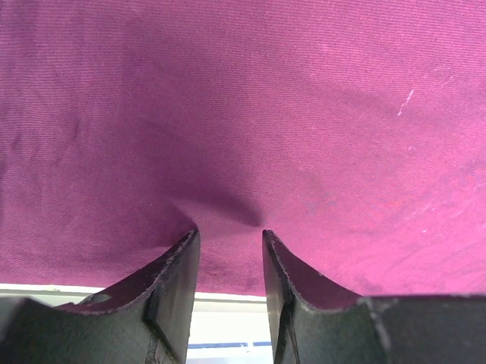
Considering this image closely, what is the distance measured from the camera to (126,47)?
87 millimetres

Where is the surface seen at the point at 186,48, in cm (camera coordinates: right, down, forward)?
(-1.9, -4.2, 9.1)

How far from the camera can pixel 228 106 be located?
107 mm

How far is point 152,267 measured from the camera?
0.315 feet

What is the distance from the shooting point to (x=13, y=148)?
4.06 inches

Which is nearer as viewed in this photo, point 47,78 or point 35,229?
point 47,78

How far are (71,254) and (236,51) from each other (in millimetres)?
128

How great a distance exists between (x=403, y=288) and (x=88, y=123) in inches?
11.57

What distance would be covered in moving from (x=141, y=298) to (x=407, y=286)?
0.922ft

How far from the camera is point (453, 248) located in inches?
9.30

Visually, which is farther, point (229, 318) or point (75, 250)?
point (229, 318)

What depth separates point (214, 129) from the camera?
11.3cm

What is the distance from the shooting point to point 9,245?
0.443 ft

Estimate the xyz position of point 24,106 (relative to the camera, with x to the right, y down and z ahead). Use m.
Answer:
(-0.072, -0.025, 0.093)

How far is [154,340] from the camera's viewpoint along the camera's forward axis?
0.071m

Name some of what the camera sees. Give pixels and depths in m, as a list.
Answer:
- cloth (243, 114): 0.111 m

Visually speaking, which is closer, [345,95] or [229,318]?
[345,95]

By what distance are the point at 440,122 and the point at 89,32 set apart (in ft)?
0.468
